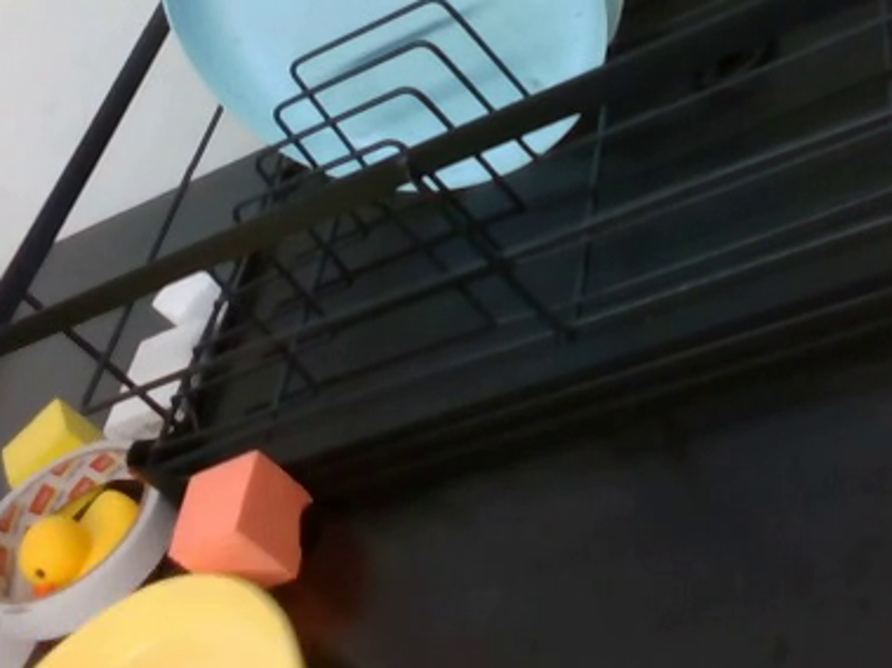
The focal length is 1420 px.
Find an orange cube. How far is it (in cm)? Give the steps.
Position in the image: (243, 506)
Edge pixels: (232, 571), (256, 451)
Span in pixels = sqrt((256 - 232)^2 + (571 - 451)^2) = 122 px
True span: about 4.5 cm
Depth = focal length * true span / span in pixels = 1420 * 4.5 / 122 = 52.4 cm
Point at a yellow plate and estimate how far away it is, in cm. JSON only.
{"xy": [184, 624], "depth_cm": 55.8}
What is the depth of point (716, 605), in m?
0.43
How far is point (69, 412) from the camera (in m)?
0.69
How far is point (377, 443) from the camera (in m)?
0.56
